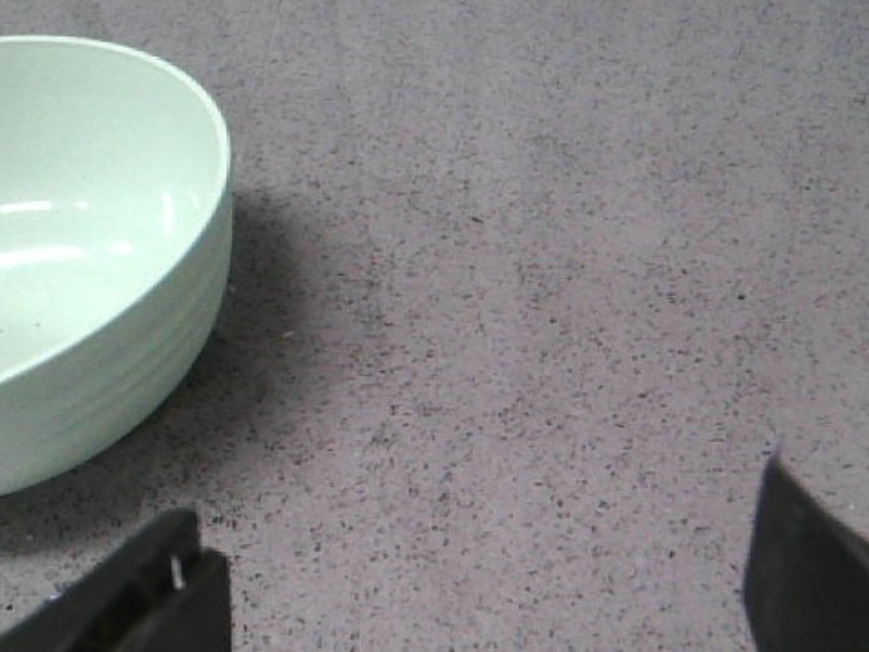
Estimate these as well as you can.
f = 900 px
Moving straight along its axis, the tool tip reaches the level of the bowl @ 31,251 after 0.278 m.
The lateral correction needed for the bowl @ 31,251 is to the left.
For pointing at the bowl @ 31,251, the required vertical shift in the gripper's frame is down.
